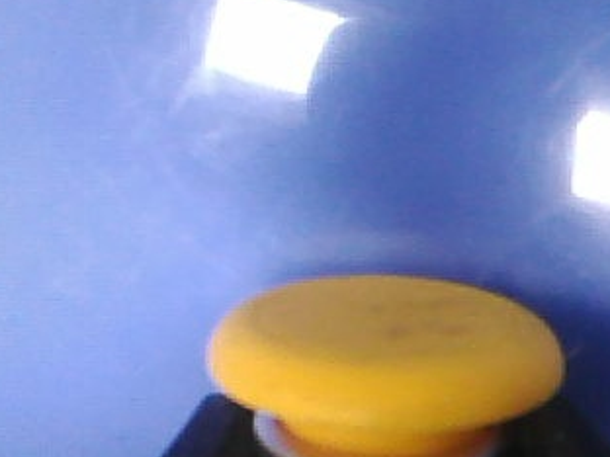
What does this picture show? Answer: It shows a blurry close-up of a yellow-orange, mushroom-shaped cap that looks like a push button, in front of a shiny blue surface.
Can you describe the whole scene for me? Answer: A rounded yellow-orange cap, like the top of a push button, sits at the bottom of the view with a pale ring and dark shapes beneath it. Behind it is a glossy blue surface with bright white glare near the top and at the right edge. The picture is rather blurry.
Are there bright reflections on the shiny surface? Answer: Yes, bright white patches of light are reflected on it.
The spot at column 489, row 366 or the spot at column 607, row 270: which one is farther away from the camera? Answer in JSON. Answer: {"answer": "spot at column 607, row 270"}
